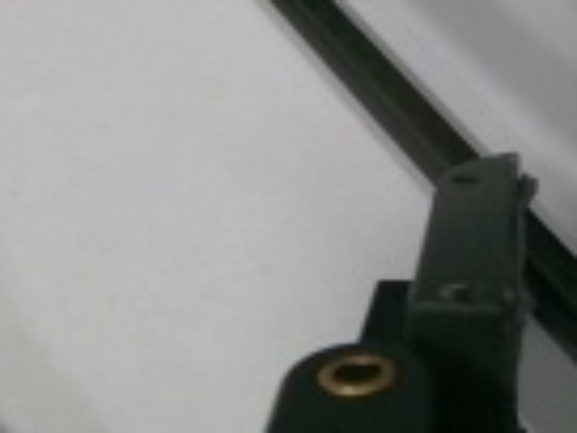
From the camera, how far is the black chopstick at 328,36? I need it in centimetres. Leave out the unit.
12.7
Between pixel 426,307 and pixel 515,27, which is at greater depth?
pixel 515,27
Is pixel 498,409 located more distant from the camera compared to pixel 86,384? True or false?
False.
what depth is pixel 451,197 at
I need it in centimetres. Leave out the unit.
8.4
